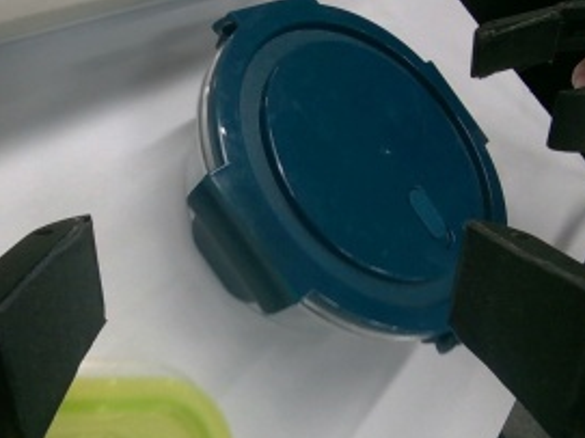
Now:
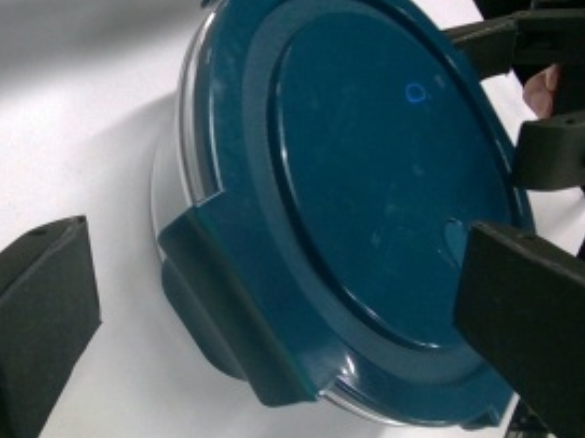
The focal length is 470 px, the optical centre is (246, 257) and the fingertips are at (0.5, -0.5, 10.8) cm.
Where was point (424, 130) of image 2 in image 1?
[392, 121]
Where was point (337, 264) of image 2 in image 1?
[316, 215]
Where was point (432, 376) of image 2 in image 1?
[399, 299]
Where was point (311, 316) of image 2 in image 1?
[296, 248]
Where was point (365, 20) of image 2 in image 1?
[341, 45]
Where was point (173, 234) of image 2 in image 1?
[197, 191]
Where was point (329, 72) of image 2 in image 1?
[309, 81]
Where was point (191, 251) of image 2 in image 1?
[209, 201]
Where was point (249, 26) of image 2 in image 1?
[245, 58]
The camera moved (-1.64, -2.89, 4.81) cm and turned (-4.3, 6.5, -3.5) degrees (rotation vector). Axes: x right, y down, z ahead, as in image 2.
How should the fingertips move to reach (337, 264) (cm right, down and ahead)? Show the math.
Same point in image 1: (316, 215)
Lens distortion: small
Corrected for the turn = (316, 215) rotated by (4.3, -6.5, 3.5) degrees = (266, 183)
Shift in y = 183 − 264 = -81 px
Pixels from centre = 183 − 257 = -74 px
Depth = (focal length × move down − pixels from centre × move ahead) ÷ shift = (470 × (-2.89) − (-74) × 4.81) ÷ (-81) = (-1358.3 − (-355.94)) ÷ (-81) = -1002.36 ÷ (-81) = 12.4 cm
Right of the camera = (x − centre x) × depth ÷ focal length = (337 − 246) × 12.4 ÷ 470 = 2.4 cm
Down from the camera = (y − centre y) × depth ÷ focal length = (264 − 257) × 12.4 ÷ 470 = 0.2 cm
Offset = (right, down, depth) − fingertips = (2.4, 0.2, 12.4) − (0.5, -0.5, 10.8) = (1.9, 0.7, 1.6) cm
If I closed now, would that point be between the fingertips? maybe
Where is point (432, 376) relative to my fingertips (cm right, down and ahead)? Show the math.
Same point in image 1: (399, 299)
Lens distortion: small
Corrected for the turn = (399, 299) rotated by (4.3, -6.5, 3.5) degrees = (340, 270)
Shift in y = 270 − 376 = -106 px
Pixels from centre = 270 − 257 = 13 px
Depth = (focal length × move down − pixels from centre × move ahead) ÷ shift = (470 × (-2.89) − 13 × 4.81) ÷ (-106) = (-1358.3 − 62.53) ÷ (-106) = -1420.83 ÷ (-106) = 13.4 cm
Right of the camera = (x − centre x) × depth ÷ focal length = (432 − 246) × 13.4 ÷ 470 = 5.3 cm
Down from the camera = (y − centre y) × depth ÷ focal length = (376 − 257) × 13.4 ÷ 470 = 3.4 cm
Offset = (right, down, depth) − fingertips = (5.3, 3.4, 13.4) − (0.5, -0.5, 10.8) = (4.8, 3.9, 2.6) cm
If I closed now, would that point be between the fingertips? no
